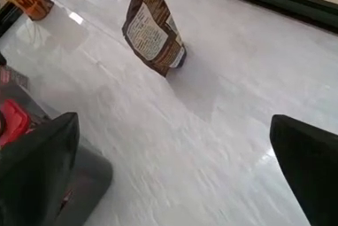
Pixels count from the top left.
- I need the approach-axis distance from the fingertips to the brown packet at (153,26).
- It's 0.228 m.
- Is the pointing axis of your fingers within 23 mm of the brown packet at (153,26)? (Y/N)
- Y.
